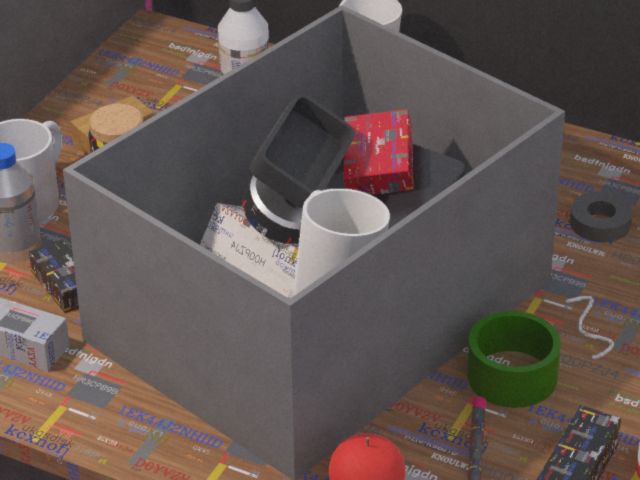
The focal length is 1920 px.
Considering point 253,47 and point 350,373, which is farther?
point 253,47

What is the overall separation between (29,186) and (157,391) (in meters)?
0.28

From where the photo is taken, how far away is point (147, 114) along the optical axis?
88.35 inches

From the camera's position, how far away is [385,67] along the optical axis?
2067 millimetres

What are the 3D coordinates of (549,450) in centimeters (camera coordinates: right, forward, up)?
(22.1, 185.7, -20.3)

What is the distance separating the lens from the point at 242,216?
1.98 metres

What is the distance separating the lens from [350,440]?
1.78 meters

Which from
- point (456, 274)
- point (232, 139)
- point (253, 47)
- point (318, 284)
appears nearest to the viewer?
point (318, 284)

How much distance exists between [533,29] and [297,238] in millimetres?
522

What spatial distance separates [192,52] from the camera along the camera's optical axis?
2.41 m

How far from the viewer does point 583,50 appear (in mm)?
2282

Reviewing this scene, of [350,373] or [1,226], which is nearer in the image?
[350,373]

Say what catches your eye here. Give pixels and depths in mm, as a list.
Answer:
- tray (302, 150): 1943 mm

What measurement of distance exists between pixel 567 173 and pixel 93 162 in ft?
1.99

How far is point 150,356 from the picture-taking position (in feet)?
6.25

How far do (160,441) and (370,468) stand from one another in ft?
0.76

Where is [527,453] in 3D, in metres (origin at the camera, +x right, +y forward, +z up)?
(0.200, 1.854, -0.206)

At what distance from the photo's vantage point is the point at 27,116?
2.30 metres
